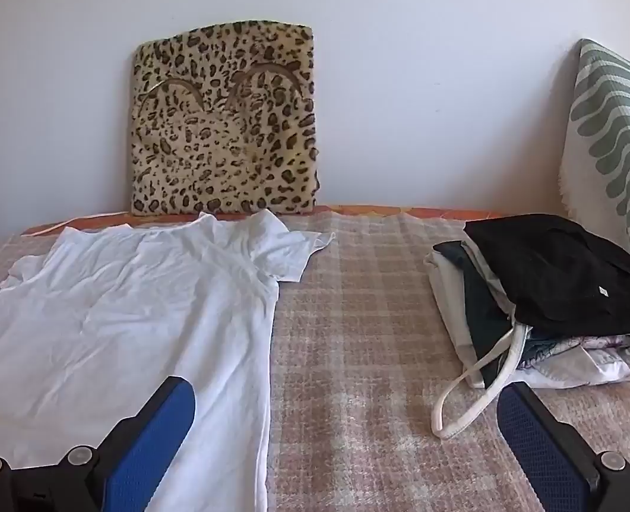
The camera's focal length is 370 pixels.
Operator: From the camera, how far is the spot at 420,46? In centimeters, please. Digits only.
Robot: 58.5
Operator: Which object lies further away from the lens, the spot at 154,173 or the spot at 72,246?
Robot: spot at 154,173
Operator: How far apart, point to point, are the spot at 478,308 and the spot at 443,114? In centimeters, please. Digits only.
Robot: 47.0
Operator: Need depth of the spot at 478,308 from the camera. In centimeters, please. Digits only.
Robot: 33.0
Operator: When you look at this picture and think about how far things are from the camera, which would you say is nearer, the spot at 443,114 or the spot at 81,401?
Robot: spot at 81,401
